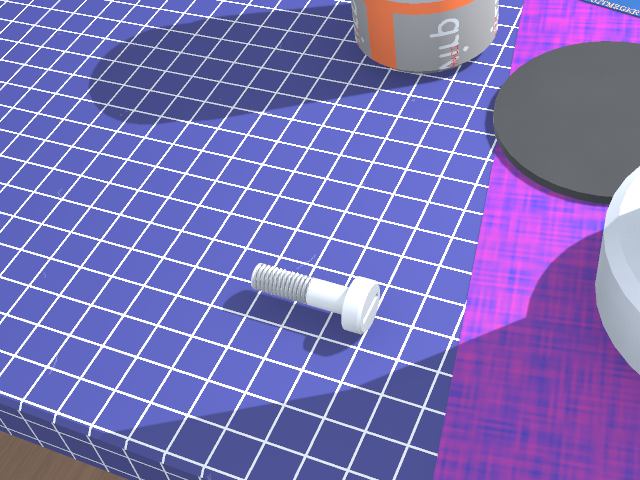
As the crow flies, point (556, 157) to the bolt @ (323, 294) is 11.2 centimetres.
Of point (383, 140) and the bolt @ (323, 294), the lower depth value goes to the bolt @ (323, 294).
distance from point (563, 139) to point (361, 263) is roughly 9.7 centimetres
The distance of point (397, 1) from point (383, 140) is about 5.6 centimetres.
Point (530, 172) lies at roughly 35.8 centimetres from the camera.
Straight-line distance, point (574, 163) to point (530, 172): 1.7 centimetres.
From the viewpoint of this photo, point (574, 163) is 35.7 centimetres away.
